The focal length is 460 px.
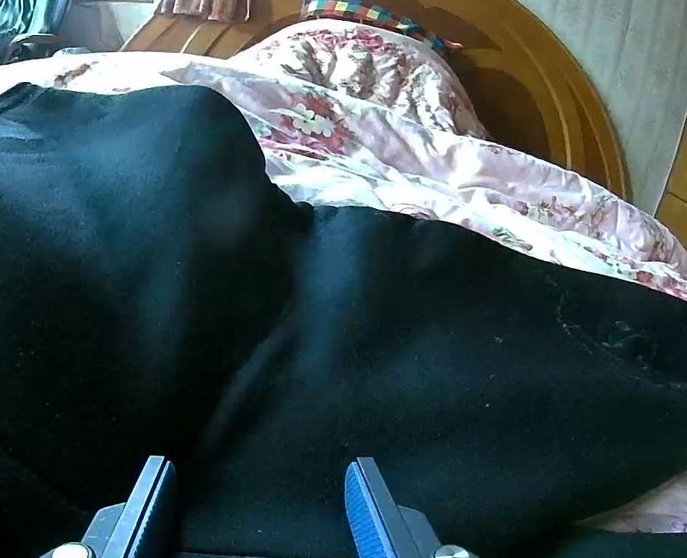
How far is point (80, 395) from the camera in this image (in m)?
0.106

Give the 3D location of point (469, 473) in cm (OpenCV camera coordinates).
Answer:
(4.2, 5.9, 13.2)

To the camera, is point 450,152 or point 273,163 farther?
point 450,152

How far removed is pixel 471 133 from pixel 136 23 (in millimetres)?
1300

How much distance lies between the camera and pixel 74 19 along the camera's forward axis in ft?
4.643

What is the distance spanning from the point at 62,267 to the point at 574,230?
62.0 cm

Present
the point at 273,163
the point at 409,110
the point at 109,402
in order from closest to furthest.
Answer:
the point at 109,402, the point at 273,163, the point at 409,110

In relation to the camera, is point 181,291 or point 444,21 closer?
point 181,291

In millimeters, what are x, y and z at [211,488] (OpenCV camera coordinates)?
(-35, 57, 112)

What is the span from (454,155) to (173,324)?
1.718ft

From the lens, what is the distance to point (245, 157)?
215 mm

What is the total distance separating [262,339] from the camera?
15.5 cm

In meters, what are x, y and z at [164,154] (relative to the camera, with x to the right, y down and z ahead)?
(-0.077, -0.058, 0.189)

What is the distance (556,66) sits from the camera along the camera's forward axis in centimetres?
157.0

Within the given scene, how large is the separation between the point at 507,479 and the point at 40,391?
0.466 ft

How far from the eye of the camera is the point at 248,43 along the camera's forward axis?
1.495 meters

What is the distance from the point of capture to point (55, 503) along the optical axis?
86mm

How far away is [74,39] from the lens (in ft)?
4.737

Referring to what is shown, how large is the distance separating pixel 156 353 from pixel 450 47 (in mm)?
1675

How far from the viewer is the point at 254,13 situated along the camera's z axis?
4.758 feet

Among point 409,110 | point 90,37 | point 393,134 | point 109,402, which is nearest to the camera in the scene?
point 109,402

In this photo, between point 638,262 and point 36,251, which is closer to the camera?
point 36,251

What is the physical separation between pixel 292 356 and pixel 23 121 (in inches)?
7.55
